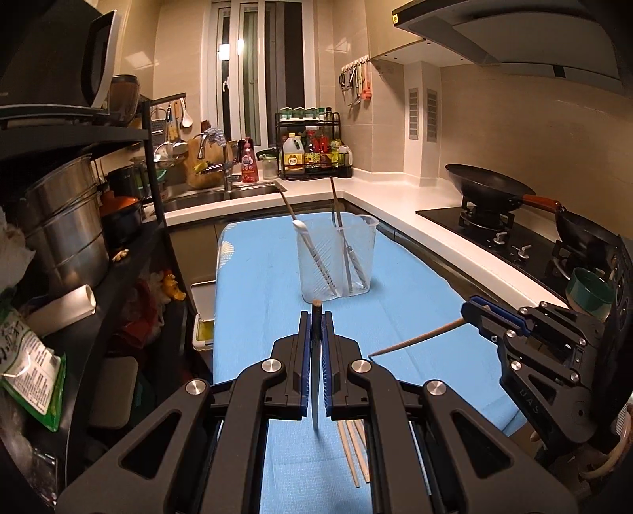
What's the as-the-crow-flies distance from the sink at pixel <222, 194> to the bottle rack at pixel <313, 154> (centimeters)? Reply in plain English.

As the crow flies, the sink at pixel <222, 194> to the bottle rack at pixel <313, 154> is 58.9 centimeters.

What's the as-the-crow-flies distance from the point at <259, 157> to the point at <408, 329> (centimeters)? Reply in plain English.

As the crow flies, the point at <259, 157> to the point at <408, 329> is 143.1 centimeters.

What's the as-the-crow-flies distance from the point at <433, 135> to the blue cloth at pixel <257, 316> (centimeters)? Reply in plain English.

As the crow flies, the point at <433, 135> to the blue cloth at pixel <257, 316> is 123.8 centimeters.

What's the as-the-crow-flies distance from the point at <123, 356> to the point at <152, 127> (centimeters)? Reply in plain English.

As the crow flies, the point at <123, 356> to the point at <152, 127> is 130.1 centimeters.

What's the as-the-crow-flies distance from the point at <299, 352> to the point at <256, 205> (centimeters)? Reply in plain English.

As the crow flies, the point at <299, 352> to the point at <256, 205> is 96.8 centimeters.

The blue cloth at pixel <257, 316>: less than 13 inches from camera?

No.

